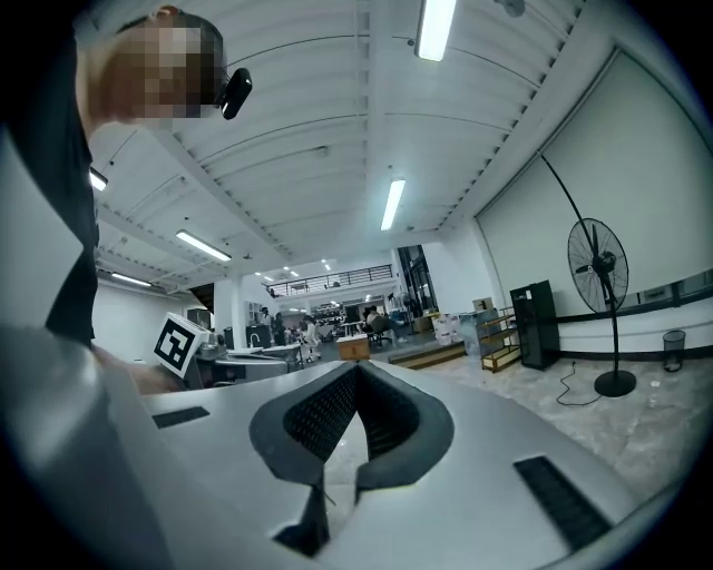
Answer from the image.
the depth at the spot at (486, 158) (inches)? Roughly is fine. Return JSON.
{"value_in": 72}
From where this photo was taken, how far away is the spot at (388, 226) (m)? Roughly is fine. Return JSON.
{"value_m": 2.90}
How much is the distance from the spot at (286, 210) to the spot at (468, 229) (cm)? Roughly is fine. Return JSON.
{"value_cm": 351}
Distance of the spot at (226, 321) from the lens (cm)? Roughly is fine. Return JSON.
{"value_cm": 385}
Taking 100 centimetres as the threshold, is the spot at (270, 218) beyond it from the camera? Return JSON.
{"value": true}
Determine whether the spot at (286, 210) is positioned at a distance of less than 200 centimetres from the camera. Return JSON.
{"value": false}
